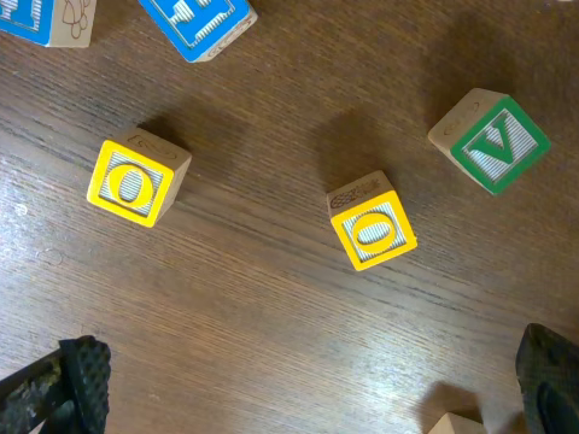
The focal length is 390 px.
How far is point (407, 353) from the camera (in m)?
0.236
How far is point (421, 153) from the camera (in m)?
0.188
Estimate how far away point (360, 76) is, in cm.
17.5
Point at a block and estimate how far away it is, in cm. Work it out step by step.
Pixel: (486, 134)
Edges: (457, 105), (521, 172)
Size in pixels = √((521 - 457)² + (172 - 105)²) = 93 px
True size ≈ 4.0 cm
Depth = focal length × true size / size in pixels = 390 × 4.0 / 93 = 16.8 cm
